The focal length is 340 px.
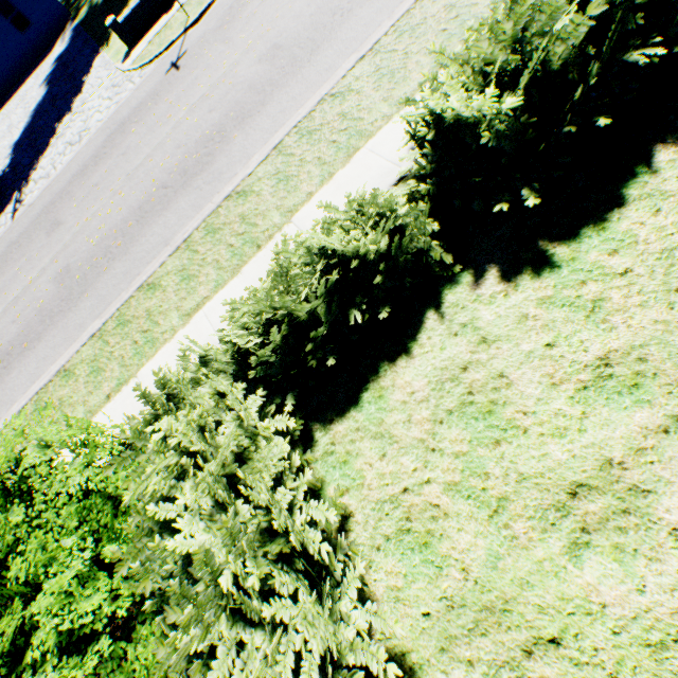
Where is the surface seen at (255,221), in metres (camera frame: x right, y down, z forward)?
(-1.56, -2.19, 6.35)

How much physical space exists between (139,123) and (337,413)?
11792 millimetres

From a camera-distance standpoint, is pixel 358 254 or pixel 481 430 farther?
pixel 358 254

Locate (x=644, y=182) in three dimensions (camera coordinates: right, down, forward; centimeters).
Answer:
(343, -175, 380)

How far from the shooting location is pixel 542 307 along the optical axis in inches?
150

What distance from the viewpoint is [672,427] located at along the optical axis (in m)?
3.01

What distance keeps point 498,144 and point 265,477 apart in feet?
15.4

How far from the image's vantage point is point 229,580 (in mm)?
2912

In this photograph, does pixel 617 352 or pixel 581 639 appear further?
pixel 617 352

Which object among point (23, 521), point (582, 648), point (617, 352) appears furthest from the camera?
point (23, 521)

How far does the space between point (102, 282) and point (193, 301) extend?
12.0 feet

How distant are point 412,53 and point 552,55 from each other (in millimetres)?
3450

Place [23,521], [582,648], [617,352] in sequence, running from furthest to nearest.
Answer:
[23,521], [617,352], [582,648]

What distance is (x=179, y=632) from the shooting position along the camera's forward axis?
2.88m

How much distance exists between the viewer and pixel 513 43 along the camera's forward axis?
11.7 feet

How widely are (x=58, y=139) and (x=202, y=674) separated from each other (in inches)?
724

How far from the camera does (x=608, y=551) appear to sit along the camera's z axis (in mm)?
2908

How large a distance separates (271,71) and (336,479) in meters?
9.37

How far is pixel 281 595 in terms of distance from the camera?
3.29 meters

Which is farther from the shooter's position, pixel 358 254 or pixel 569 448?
pixel 358 254

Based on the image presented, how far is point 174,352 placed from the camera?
19.9 ft

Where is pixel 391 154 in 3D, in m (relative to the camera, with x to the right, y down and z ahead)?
(0.85, -2.99, 5.48)

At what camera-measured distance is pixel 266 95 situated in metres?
8.00
